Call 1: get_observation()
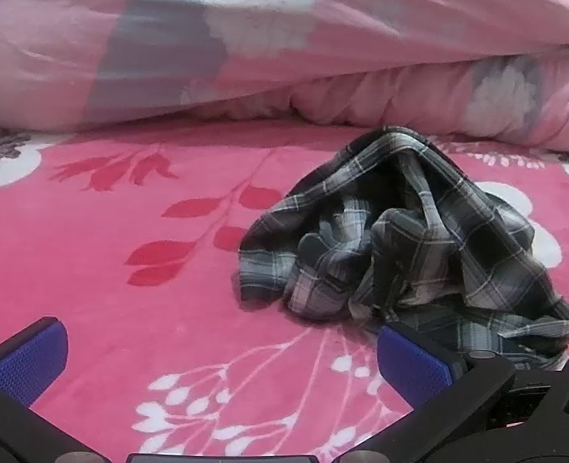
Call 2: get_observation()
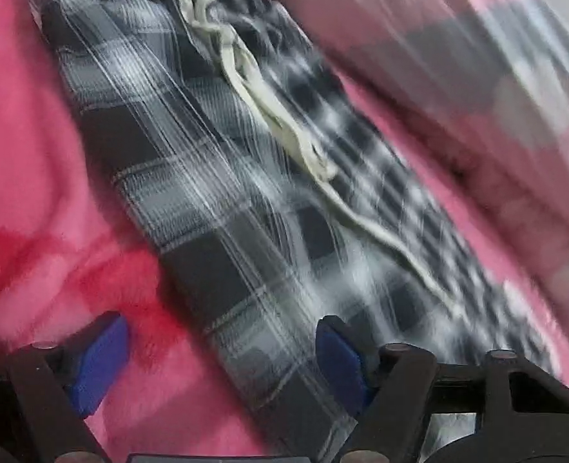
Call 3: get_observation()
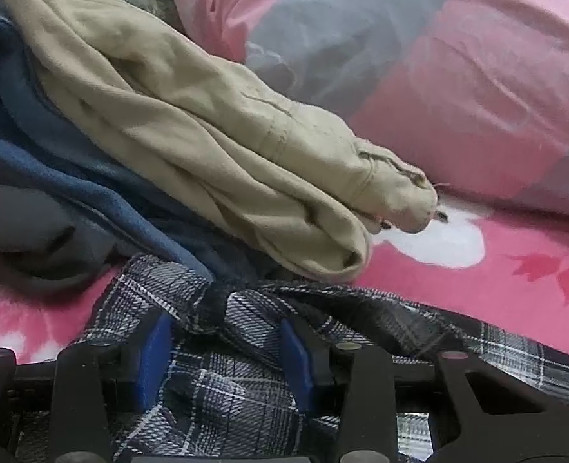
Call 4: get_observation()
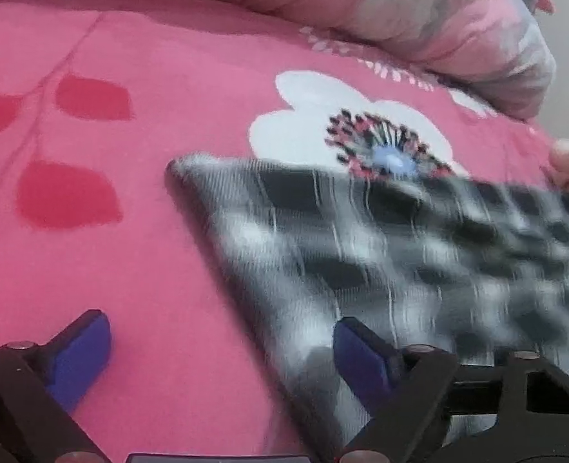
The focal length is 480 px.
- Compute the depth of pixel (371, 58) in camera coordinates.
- around 539 mm
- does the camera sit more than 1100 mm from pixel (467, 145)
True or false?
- false
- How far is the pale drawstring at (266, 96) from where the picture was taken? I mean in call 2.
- around 322 mm
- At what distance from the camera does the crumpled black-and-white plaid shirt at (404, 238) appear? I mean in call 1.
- around 295 mm
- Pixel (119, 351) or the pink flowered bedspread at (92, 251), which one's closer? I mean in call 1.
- pixel (119, 351)
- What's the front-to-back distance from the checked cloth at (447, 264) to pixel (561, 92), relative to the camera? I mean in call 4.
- around 1330 mm
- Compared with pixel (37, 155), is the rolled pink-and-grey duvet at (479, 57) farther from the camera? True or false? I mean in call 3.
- true
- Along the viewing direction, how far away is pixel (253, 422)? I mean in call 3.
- around 121 mm
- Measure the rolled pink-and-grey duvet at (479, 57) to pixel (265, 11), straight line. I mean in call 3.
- around 206 mm
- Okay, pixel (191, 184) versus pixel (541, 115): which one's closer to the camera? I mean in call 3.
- pixel (191, 184)
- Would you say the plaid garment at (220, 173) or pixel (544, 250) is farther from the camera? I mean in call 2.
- pixel (544, 250)
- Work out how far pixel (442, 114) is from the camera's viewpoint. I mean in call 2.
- around 616 mm
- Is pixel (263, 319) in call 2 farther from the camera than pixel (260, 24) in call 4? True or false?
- false
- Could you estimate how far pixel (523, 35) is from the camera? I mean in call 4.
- around 665 mm
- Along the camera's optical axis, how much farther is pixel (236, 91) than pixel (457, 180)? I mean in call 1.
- around 290 mm
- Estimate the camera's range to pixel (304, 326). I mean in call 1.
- around 340 mm
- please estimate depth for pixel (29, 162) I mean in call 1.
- around 506 mm
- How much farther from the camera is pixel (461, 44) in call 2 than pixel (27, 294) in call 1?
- 215 mm
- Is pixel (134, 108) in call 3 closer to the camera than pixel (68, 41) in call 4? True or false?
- true
